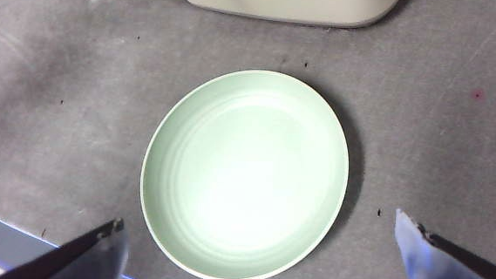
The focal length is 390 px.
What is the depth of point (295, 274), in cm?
33.5
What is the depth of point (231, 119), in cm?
39.5
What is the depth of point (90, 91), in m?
0.469
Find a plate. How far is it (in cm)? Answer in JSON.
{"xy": [244, 175], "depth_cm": 37.4}
